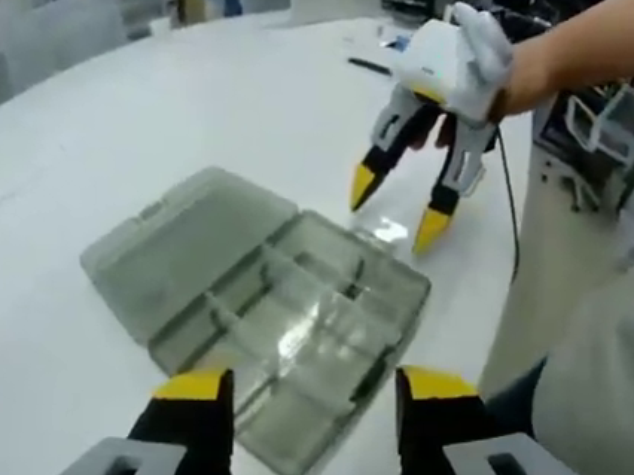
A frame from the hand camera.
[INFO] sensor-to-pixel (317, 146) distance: 0.401 metres
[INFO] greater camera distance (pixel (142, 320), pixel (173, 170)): pixel (173, 170)
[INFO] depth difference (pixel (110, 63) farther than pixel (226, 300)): 0.428 metres
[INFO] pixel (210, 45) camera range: 0.723 metres
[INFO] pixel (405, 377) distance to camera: 0.098 metres
